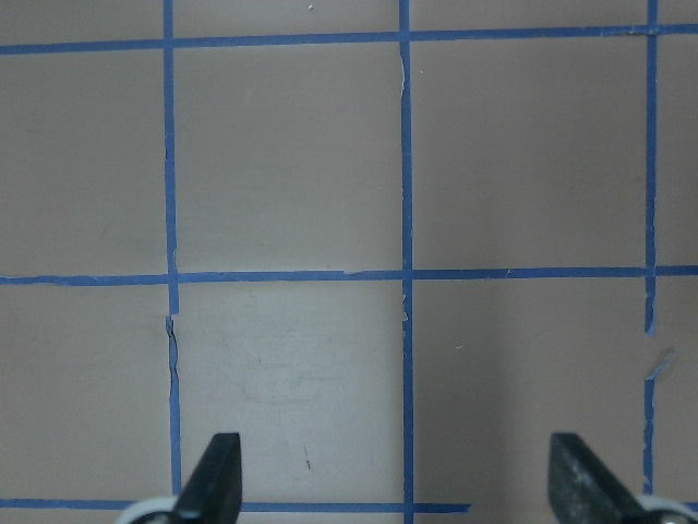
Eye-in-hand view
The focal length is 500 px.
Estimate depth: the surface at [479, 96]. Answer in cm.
50 cm

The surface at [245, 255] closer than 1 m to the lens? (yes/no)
Yes

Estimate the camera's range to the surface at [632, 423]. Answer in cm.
51 cm

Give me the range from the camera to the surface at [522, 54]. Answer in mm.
500 mm

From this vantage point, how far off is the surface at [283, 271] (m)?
0.52 m

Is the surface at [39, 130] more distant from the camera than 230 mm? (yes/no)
Yes

